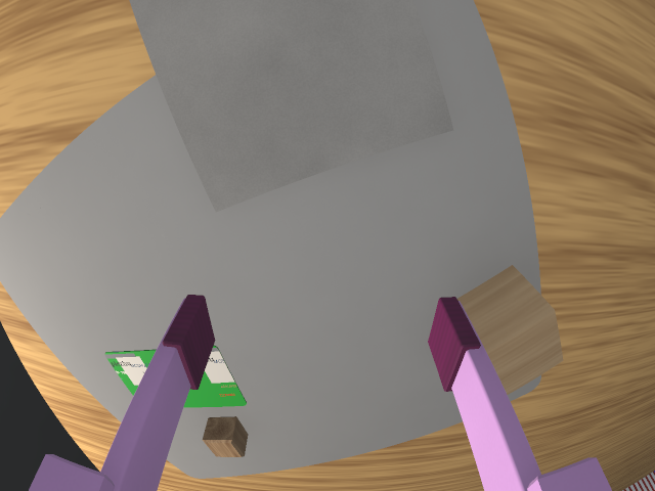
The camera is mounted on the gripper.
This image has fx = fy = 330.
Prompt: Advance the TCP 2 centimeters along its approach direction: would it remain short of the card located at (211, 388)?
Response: Yes

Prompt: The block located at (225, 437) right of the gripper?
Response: No

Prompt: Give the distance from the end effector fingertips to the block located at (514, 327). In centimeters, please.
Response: The gap is 8.5 centimeters.

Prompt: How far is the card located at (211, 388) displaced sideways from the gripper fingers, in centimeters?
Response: 7.0 centimeters left.

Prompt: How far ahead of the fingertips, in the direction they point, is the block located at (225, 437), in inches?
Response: Approximately 1.0 inches.

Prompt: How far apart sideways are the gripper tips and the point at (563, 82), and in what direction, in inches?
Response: From here, 4.4 inches right.

